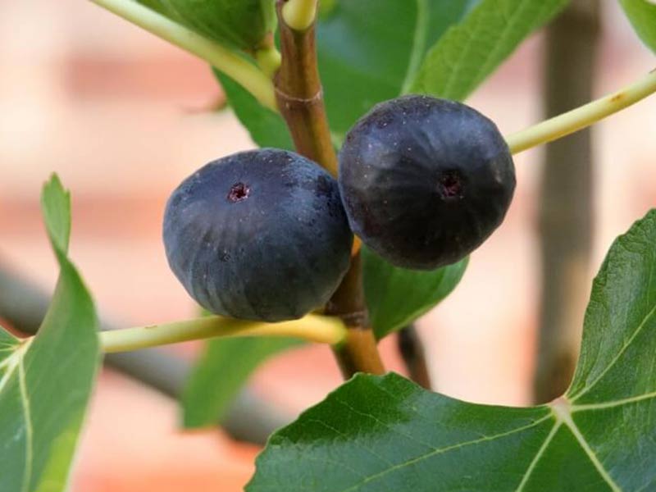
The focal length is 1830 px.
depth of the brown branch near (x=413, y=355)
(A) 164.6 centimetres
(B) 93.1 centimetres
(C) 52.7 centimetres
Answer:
(C)
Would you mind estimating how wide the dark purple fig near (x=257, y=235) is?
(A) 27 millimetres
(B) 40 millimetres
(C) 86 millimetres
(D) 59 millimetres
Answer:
(B)
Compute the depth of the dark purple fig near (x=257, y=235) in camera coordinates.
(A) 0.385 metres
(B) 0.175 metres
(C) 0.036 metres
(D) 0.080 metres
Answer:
(A)
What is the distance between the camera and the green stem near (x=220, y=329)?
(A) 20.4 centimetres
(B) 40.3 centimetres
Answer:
(B)
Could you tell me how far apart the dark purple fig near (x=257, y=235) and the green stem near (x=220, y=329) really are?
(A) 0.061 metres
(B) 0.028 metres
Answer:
(B)
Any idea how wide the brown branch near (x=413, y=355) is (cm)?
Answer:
0.7 centimetres
